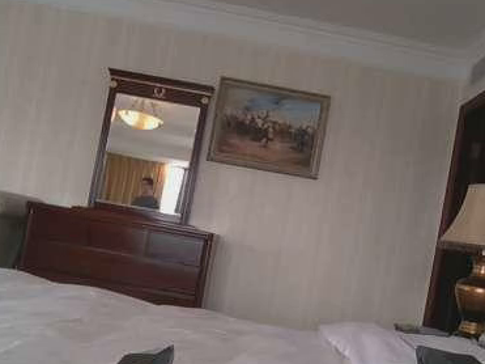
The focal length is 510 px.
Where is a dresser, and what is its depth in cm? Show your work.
Position in the image: (117, 250)
Endpoints: (26, 230), (208, 270)
Size in pixels = √((208 − 26)² + (270 − 230)²) = 186 px
Real size ≈ 115.2 cm
Distance = focal length × real size ÷ size in pixels = 510 × 115.2 ÷ 186 = 315.9 cm
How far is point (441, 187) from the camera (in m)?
3.737
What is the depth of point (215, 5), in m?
3.639
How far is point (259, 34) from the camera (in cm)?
368.2
